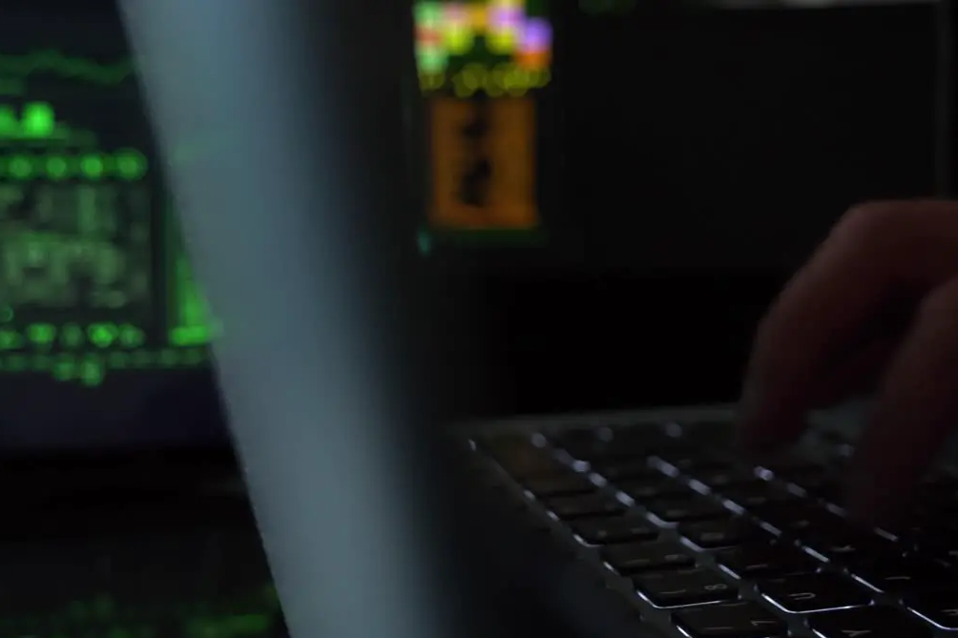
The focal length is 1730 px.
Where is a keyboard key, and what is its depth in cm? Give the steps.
Location: (869, 628)
Opposite edges: (808, 625), (930, 631)
Size in pixels = √((930 - 808)² + (631 - 625)²) = 122 px
True size ≈ 1.5 cm
Distance = focal length · true size / size in pixels = 1730 · 1.5 / 122 = 21.3 cm
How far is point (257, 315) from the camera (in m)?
0.250
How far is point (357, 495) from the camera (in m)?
0.232
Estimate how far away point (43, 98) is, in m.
0.311
